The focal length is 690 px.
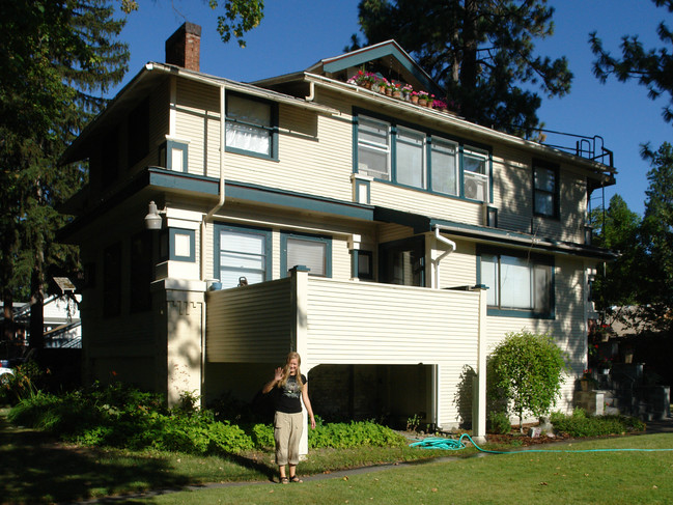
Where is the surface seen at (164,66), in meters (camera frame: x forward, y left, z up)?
(13.14, 3.28, 3.54)

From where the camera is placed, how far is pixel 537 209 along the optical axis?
19.5m

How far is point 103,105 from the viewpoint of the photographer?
29992 millimetres

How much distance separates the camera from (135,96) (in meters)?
15.0

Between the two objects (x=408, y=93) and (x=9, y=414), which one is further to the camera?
(x=408, y=93)

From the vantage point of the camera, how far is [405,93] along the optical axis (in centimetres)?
1794

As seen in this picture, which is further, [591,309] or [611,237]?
[611,237]

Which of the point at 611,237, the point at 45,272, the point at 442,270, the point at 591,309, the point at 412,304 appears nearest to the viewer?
the point at 412,304

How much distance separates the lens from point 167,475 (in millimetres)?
9502

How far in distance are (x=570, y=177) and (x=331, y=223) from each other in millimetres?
8856

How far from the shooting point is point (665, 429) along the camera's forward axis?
653 inches

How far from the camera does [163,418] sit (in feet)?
38.9

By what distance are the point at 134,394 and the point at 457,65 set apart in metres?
21.7

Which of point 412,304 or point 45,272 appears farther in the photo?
point 45,272

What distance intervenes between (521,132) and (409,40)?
5873 mm

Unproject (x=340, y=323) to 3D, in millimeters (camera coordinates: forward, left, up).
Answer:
(11891, -71, -1216)

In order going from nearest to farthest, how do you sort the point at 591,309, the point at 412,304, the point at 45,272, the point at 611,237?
the point at 412,304 → the point at 591,309 → the point at 45,272 → the point at 611,237

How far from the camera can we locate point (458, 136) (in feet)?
59.0

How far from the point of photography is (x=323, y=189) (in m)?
15.4

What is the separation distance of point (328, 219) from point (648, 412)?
10.6 meters

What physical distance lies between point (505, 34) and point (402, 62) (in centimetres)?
1050

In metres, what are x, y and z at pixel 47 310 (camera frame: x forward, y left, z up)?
(50.83, 21.32, -4.28)

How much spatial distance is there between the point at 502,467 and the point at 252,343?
15.3 ft
